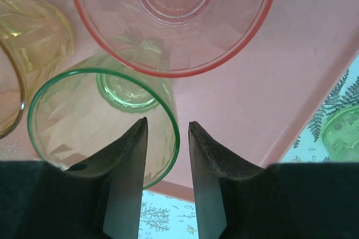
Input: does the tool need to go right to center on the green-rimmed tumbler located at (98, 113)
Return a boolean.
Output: False
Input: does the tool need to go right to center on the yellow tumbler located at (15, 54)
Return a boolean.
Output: False
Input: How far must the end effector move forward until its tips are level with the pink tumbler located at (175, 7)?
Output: About 87 mm, forward only.
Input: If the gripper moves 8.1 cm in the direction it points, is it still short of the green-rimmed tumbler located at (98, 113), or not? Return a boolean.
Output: False
